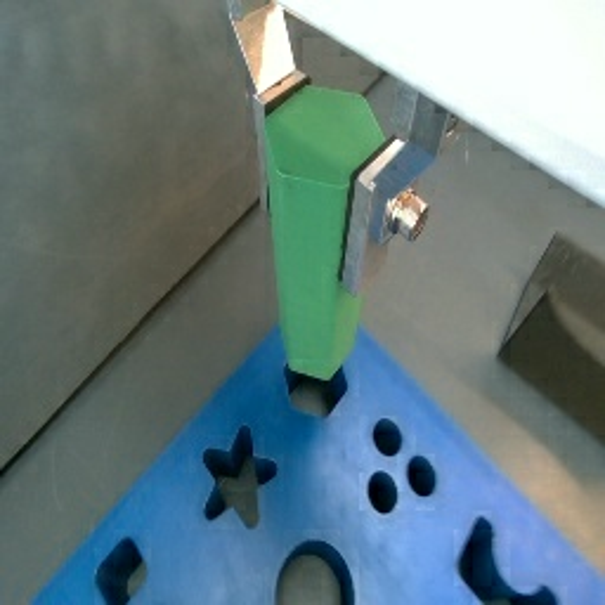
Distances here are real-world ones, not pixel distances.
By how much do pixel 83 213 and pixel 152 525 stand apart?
7.25 inches

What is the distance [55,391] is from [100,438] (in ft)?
0.144

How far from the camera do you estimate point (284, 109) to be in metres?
0.135

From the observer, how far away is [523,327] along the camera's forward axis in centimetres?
28.7

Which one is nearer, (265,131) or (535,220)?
(265,131)

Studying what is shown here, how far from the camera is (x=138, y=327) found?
0.321 meters

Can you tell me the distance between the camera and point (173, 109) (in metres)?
0.322

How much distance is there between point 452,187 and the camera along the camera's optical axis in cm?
41.0

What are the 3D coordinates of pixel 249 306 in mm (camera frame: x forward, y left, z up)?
(334, 41, -1)

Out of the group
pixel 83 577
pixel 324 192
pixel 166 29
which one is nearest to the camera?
pixel 324 192

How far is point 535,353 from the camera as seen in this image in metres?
0.290

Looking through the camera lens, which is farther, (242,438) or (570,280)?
(570,280)

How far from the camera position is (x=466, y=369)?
0.315m

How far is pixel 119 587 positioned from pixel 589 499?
0.330 meters

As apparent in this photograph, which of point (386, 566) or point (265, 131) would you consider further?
point (386, 566)

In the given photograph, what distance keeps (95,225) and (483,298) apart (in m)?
0.342

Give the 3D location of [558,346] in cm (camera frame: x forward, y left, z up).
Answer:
(27.4, -19.7, -2.3)

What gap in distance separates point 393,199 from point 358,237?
1.6 centimetres

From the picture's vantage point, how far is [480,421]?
0.969 feet

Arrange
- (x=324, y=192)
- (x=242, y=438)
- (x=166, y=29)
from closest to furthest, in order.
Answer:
(x=324, y=192) → (x=242, y=438) → (x=166, y=29)

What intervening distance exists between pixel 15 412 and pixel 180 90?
23.2 centimetres

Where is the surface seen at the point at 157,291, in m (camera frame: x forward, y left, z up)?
(0.323, 0.121, 0.009)

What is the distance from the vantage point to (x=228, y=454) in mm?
234
